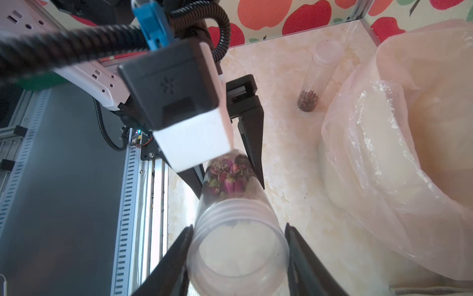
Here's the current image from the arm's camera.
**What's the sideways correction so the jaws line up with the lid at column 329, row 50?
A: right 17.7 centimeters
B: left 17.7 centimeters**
A

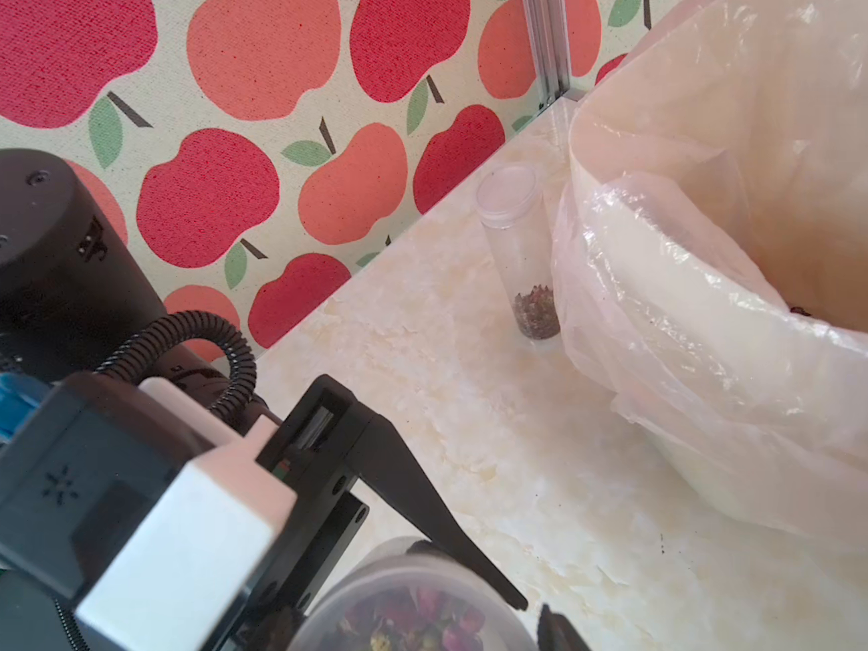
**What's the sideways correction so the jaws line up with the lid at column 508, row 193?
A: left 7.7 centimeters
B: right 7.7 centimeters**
B

